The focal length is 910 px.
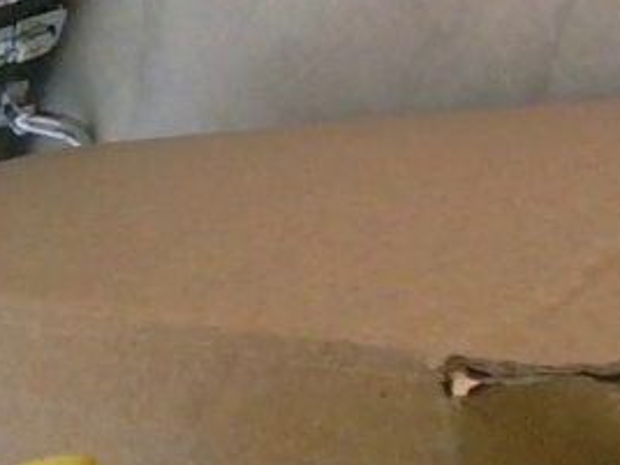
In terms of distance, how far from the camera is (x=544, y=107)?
0.24 meters

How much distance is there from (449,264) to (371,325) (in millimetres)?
20

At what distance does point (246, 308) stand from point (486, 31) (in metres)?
0.18

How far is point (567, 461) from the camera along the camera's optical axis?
0.09m

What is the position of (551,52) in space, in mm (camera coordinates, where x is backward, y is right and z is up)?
(-244, 67, 50)

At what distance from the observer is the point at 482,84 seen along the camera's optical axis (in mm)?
267

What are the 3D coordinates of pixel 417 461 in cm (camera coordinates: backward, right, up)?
(-8.4, 1.0, -2.1)

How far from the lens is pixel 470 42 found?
10.32 inches

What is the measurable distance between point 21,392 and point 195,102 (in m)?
0.26

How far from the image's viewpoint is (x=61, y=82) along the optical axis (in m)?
0.45

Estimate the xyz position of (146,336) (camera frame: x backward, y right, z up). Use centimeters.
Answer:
(-10.5, -1.8, -1.2)

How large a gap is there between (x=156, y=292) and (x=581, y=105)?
0.494ft

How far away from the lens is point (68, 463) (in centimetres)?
9.1

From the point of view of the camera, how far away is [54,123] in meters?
0.43

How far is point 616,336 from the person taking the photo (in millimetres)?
76

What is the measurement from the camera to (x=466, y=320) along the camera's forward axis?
8.7cm
